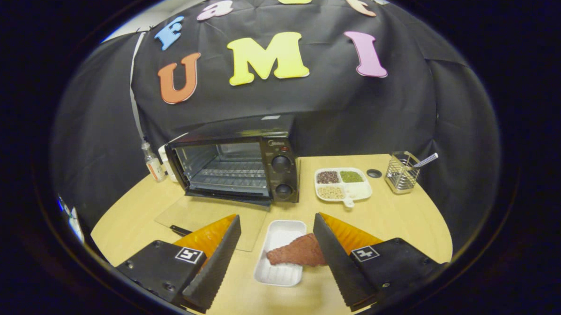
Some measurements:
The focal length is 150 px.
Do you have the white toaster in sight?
no
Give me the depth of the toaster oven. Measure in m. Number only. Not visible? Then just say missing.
0.432
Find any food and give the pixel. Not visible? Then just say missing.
x=297, y=253
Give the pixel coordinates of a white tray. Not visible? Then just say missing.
x=281, y=268
